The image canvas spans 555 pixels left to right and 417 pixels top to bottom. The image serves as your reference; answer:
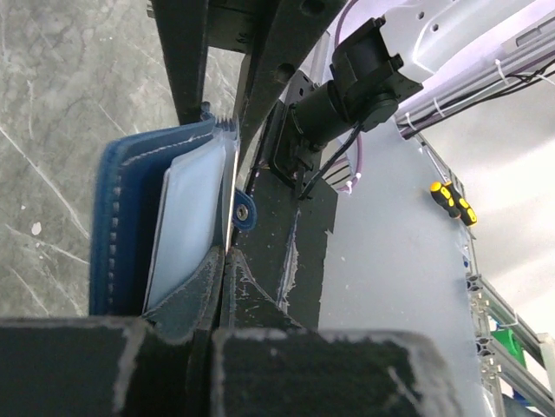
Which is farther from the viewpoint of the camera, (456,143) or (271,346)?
(456,143)

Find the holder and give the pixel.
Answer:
(132, 217)

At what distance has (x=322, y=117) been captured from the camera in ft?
1.432

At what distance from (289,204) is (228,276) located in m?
0.306

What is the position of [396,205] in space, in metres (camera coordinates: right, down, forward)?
(0.189, -0.005, 0.619)

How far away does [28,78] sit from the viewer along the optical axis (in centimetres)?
24.9

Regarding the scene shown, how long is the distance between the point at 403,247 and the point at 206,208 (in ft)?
1.665

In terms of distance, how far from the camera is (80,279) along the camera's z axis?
0.227m

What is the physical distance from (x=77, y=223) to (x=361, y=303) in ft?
1.053

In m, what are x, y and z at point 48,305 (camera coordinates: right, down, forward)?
(-0.136, 0.058, 0.209)

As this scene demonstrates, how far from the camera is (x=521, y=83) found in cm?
66.1

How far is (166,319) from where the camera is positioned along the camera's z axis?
0.077 meters

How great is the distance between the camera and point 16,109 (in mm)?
235

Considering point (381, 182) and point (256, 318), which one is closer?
point (256, 318)

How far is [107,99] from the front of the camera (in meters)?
0.291

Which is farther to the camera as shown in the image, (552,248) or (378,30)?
(552,248)

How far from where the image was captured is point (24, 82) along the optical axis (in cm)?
24.6

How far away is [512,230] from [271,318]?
4.447 feet
